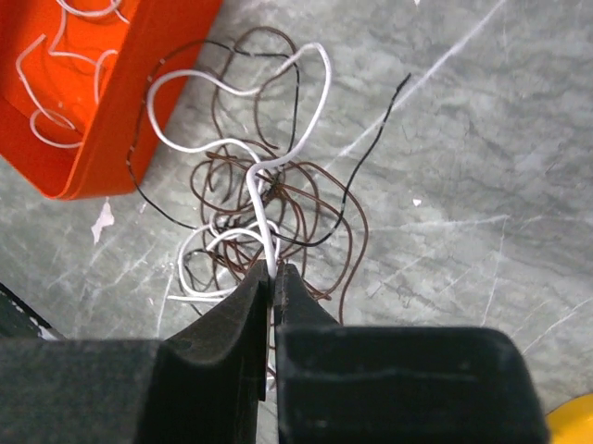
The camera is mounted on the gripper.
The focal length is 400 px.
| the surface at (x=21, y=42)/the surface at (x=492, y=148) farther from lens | surface at (x=21, y=42) |
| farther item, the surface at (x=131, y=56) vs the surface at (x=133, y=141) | surface at (x=133, y=141) |
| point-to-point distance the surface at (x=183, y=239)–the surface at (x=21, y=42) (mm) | 221 |
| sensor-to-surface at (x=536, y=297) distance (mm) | 209 |
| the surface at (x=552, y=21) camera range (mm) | 190 |
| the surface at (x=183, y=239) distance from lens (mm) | 292 |
